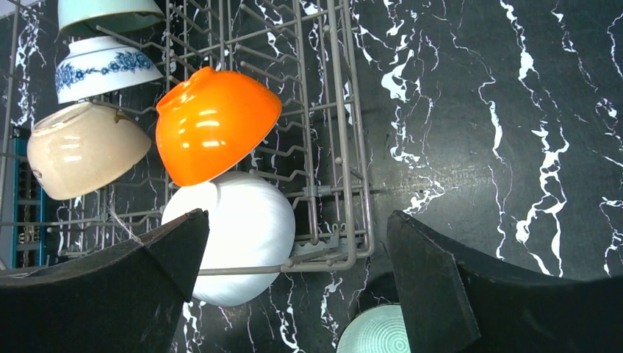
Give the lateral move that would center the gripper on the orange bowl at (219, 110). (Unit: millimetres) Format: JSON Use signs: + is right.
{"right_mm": -60}

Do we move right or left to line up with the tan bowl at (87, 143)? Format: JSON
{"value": "left"}

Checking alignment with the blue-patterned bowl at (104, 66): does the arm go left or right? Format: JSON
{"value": "left"}

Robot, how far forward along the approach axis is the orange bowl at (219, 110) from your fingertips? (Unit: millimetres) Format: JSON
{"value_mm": 111}

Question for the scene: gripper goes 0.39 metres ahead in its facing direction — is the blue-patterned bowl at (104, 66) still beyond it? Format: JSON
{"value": false}

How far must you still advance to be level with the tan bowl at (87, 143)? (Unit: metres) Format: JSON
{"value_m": 0.143}

